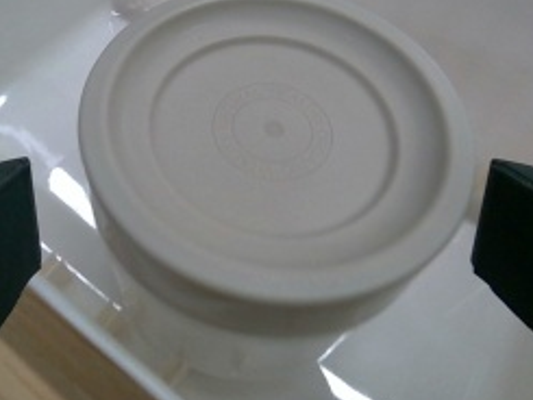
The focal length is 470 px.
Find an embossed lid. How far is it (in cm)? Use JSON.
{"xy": [275, 131], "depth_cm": 10.0}
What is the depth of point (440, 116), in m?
0.097
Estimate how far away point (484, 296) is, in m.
0.167
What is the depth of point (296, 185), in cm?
9.2
